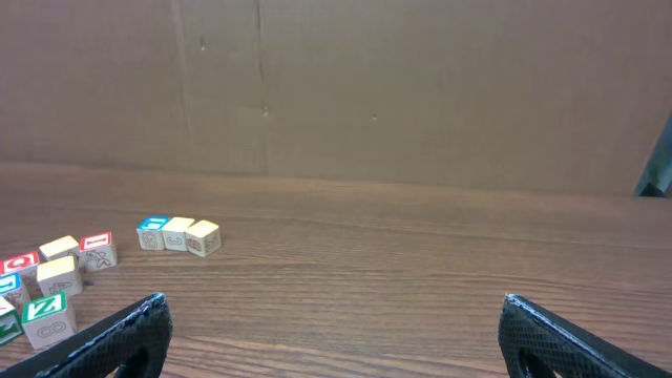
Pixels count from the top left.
Seen from the camera, of pixel (273, 122) and pixel (207, 233) the further one is pixel (273, 122).
In camera coordinates, pixel (523, 65) has a depth of 53.0 cm.
Measured from the camera, pixel (26, 118) is 66.3 cm away.
Pixel (207, 233) and pixel (214, 179) are 24.5 cm apart.
Pixel (318, 75) lies at roughly 56.8 cm from the camera.
In camera coordinates, pixel (214, 179) has a depth of 63.8 cm.
In camera coordinates, pixel (652, 33) has a depth of 49.5 cm.
